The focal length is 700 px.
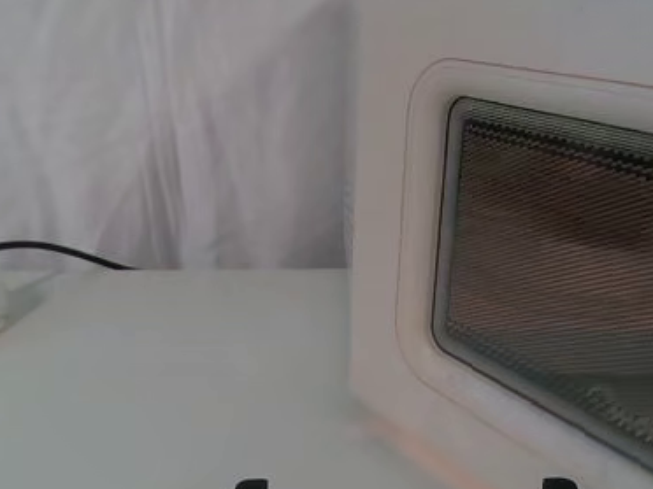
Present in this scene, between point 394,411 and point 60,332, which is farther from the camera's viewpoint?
point 60,332

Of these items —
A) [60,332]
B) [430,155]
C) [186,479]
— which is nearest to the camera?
[430,155]

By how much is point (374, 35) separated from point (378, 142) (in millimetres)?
51

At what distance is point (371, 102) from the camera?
0.34 metres

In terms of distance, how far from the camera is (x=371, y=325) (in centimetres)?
38.1

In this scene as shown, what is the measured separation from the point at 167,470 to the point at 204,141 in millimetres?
364

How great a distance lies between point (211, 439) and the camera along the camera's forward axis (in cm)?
39.0

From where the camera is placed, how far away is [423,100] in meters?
0.32

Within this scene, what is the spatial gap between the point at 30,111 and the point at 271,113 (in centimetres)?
21.4

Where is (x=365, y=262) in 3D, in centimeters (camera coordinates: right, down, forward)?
(2.1, 0.9, 37.0)

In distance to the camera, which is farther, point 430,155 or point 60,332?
point 60,332

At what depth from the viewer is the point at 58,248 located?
0.63 meters

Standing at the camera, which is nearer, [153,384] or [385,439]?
[385,439]

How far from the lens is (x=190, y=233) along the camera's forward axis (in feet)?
2.24

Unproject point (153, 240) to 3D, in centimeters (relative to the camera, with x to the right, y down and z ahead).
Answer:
(-16.6, -0.3, 68.4)

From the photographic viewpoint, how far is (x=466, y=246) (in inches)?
12.43

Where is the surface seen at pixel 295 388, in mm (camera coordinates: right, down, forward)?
(-19, 91, 440)

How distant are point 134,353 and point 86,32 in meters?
0.30

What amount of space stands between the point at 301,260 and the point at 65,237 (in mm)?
225

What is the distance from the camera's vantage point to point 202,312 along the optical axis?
54.4 centimetres

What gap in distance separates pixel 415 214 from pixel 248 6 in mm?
363

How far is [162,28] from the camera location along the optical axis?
2.048 feet

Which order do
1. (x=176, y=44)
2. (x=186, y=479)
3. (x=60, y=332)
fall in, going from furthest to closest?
(x=176, y=44)
(x=60, y=332)
(x=186, y=479)
